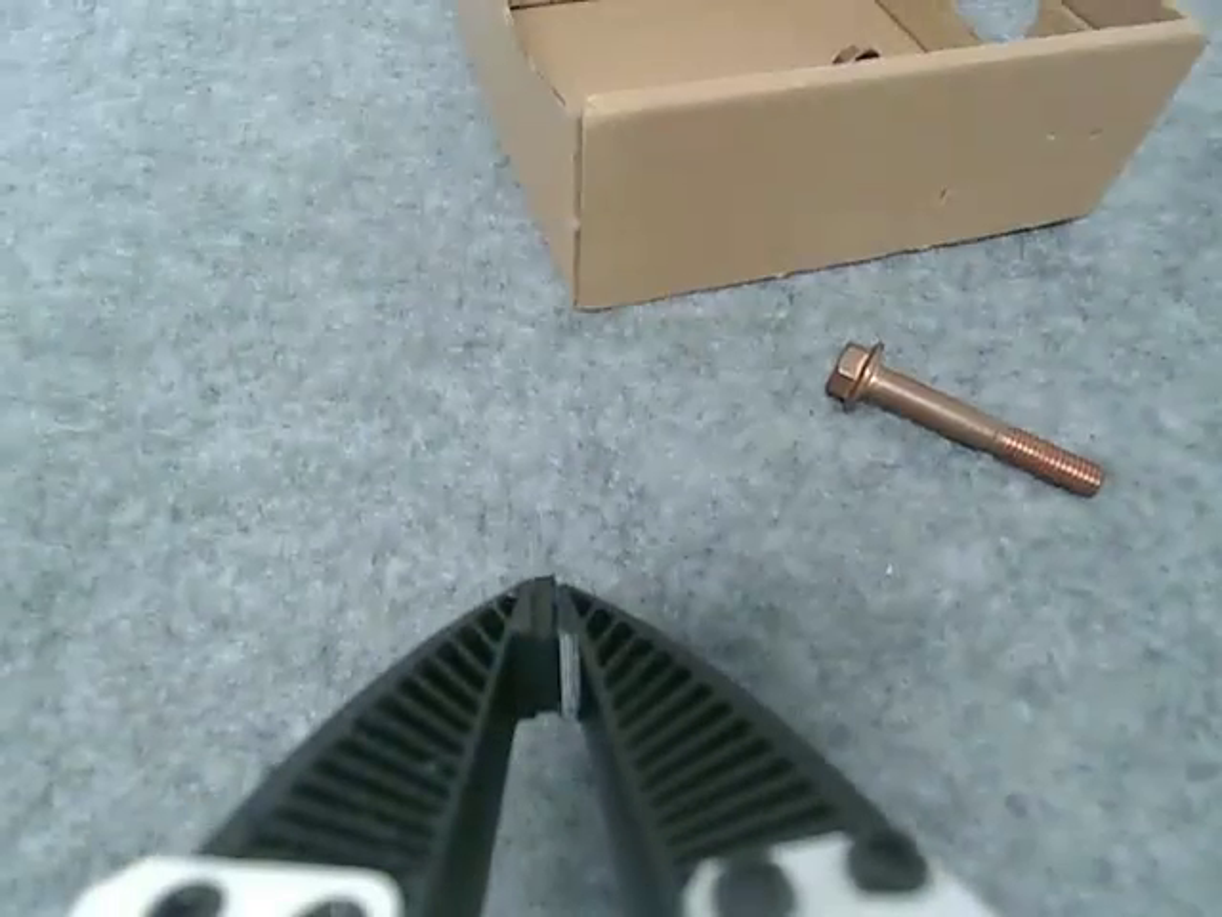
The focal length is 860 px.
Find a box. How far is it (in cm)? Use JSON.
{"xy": [860, 161], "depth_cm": 24.5}
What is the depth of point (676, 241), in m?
0.25
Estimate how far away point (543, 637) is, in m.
0.12
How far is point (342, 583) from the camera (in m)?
0.20
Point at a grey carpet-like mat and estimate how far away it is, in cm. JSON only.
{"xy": [231, 383], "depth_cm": 23.7}
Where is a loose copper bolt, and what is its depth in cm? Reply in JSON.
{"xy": [959, 419], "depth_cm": 23.1}
